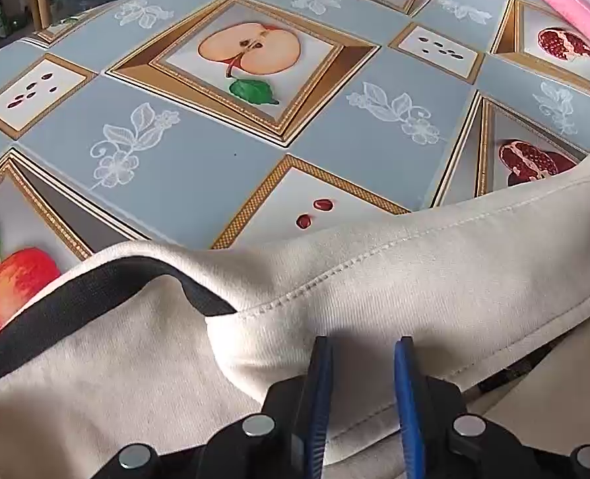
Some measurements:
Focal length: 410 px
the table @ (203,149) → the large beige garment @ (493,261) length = 13.6 centimetres
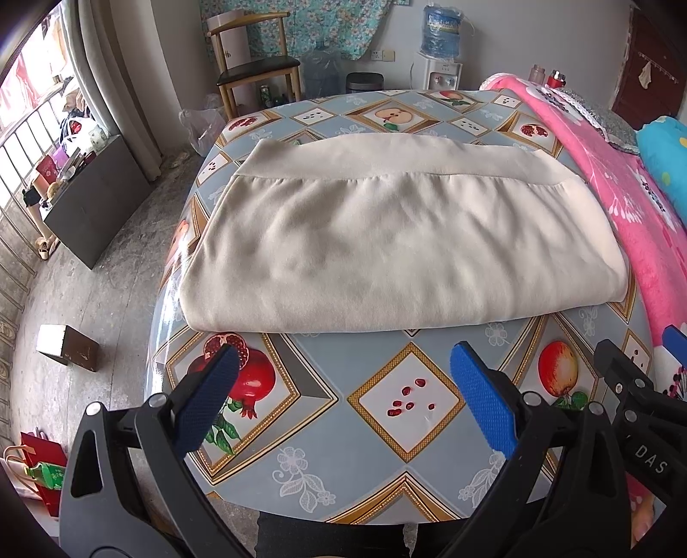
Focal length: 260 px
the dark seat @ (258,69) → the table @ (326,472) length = 140.7 centimetres
